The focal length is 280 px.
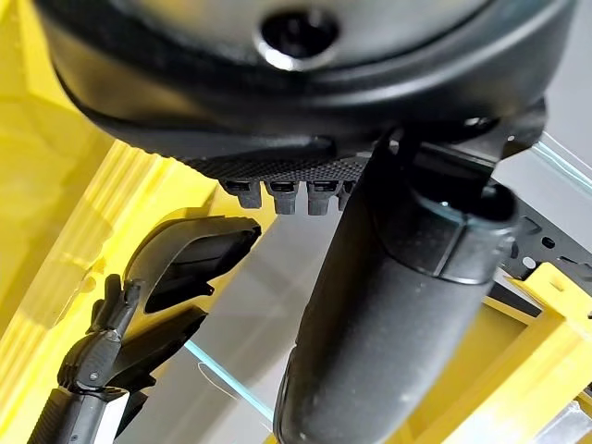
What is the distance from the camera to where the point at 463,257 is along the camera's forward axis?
0.054m

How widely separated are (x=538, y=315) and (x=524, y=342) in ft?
0.087

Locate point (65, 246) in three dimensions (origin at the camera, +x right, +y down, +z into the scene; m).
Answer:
(-0.251, 0.011, 0.286)

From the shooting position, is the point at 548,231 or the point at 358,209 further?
the point at 548,231

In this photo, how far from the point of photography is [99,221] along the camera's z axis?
0.907ft

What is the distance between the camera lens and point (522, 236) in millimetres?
233

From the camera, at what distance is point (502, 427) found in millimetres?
248

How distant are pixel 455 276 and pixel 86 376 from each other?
12.80 inches

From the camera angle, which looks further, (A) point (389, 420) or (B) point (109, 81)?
(A) point (389, 420)

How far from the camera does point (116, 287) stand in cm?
29.2

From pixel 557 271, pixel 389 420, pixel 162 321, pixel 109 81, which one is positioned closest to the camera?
pixel 109 81

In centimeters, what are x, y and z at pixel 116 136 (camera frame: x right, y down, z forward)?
(-4.4, -2.2, 6.3)

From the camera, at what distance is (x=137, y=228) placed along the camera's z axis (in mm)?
298

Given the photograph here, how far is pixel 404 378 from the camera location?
0.229 ft

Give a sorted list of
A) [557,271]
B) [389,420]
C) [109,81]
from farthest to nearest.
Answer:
[557,271], [389,420], [109,81]

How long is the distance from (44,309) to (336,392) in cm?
36.0

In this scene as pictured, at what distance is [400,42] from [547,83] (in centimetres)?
2.9

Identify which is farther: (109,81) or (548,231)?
(548,231)

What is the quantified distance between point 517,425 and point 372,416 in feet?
0.861

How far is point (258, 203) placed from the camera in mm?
138

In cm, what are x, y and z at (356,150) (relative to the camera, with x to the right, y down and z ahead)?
(1.0, -1.9, 6.3)

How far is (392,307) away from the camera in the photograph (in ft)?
0.201
